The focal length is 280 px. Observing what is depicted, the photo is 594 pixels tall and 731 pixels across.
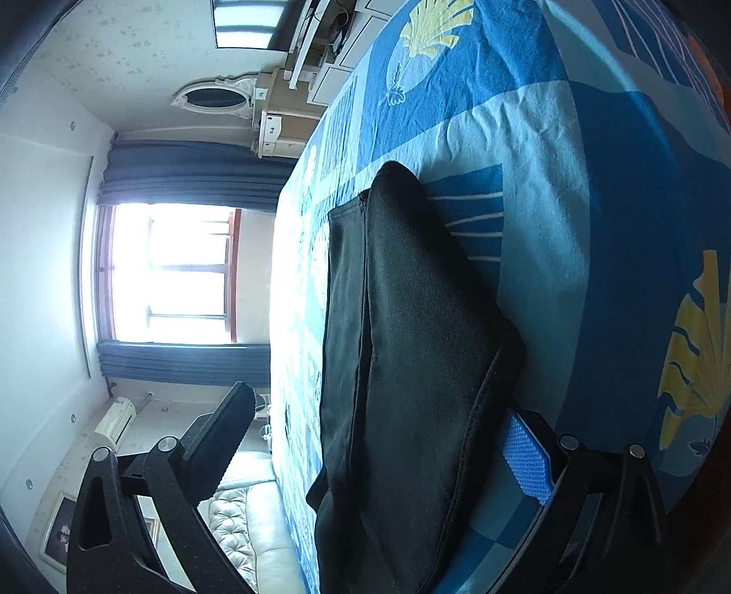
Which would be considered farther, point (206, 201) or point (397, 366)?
point (206, 201)

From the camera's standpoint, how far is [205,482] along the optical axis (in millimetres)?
62

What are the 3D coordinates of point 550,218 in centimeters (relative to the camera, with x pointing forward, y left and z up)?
(8.8, -7.0, 3.4)

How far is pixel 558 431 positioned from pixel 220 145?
3.470 metres

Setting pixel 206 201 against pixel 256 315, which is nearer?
pixel 206 201

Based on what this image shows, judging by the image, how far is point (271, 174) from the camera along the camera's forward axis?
271.6 cm

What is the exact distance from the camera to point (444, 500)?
11.5 cm

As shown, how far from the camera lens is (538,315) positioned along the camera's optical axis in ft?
0.313

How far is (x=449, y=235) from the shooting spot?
136mm

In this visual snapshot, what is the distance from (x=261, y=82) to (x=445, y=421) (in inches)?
99.06

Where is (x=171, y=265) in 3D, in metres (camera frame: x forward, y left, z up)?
(2.730, 2.377, 0.495)

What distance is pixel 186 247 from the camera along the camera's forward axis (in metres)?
2.770

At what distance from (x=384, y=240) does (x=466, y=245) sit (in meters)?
0.050

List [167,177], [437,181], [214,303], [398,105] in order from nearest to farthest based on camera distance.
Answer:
[437,181]
[398,105]
[167,177]
[214,303]

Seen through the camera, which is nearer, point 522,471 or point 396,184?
point 522,471

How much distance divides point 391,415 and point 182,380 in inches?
134.35

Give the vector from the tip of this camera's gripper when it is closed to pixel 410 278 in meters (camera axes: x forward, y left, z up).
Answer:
(0.014, -0.020, 0.051)

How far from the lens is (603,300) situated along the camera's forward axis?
6.9 centimetres

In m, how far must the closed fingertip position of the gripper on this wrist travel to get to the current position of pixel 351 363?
0.140

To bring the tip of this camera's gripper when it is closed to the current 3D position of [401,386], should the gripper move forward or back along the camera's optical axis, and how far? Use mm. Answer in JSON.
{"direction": "forward", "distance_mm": 36}

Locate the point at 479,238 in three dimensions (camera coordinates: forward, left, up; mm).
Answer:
(127, -53, 33)

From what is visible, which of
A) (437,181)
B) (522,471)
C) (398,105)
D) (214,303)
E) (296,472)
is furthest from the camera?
(214,303)

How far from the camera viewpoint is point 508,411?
87 millimetres

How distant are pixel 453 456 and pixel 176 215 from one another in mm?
3621

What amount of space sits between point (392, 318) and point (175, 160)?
3.421 m

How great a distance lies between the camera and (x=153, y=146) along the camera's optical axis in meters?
2.090

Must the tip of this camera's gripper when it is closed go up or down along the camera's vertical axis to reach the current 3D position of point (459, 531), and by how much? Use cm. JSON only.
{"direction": "down", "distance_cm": 8.7}
